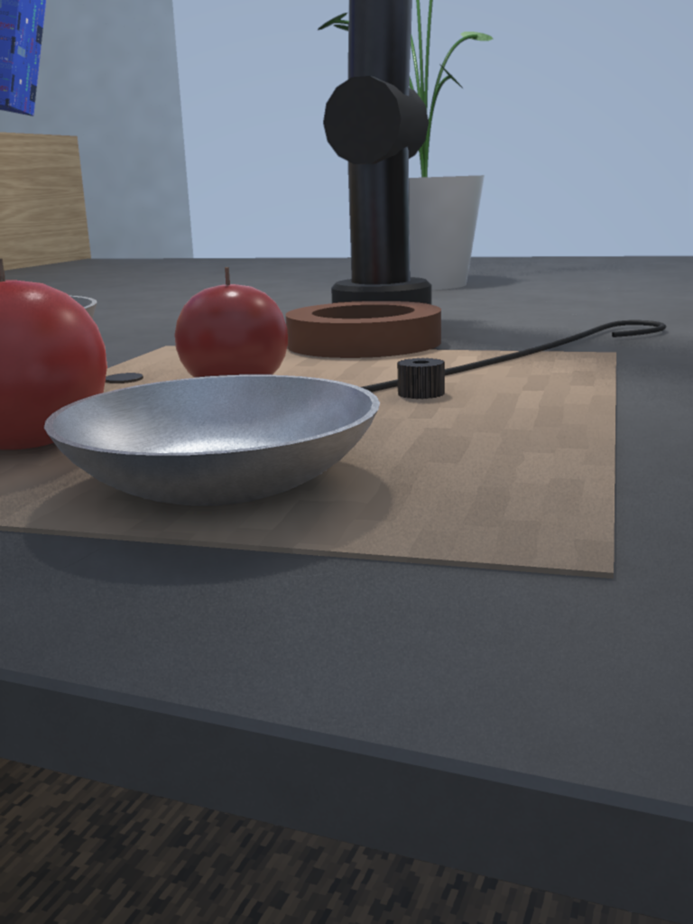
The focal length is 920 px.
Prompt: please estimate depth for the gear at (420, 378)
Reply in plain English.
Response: 49.8 centimetres or so.

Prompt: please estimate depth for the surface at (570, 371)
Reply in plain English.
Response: 55.9 centimetres or so.

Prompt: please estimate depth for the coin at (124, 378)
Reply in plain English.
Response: 57.6 centimetres or so.

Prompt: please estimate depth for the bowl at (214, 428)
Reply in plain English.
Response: 41.5 centimetres or so.

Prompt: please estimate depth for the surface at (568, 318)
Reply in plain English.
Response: 77.8 centimetres or so.

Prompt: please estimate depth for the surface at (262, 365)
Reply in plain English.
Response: 51.9 centimetres or so.

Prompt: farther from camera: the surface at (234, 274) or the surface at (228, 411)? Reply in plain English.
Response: Looks like the surface at (234, 274).

